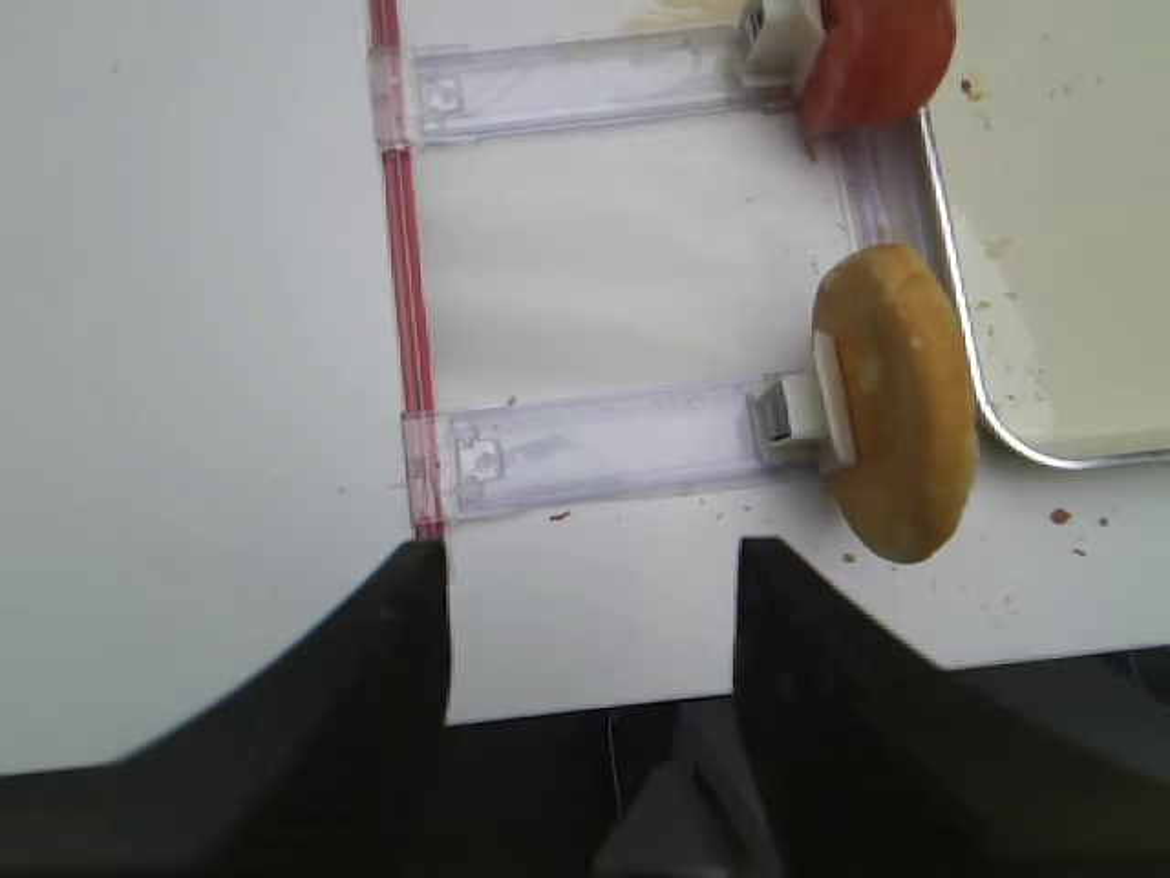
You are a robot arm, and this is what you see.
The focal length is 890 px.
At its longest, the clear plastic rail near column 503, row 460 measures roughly 12.3 cm.
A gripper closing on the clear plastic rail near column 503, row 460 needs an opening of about 3.6 cm.
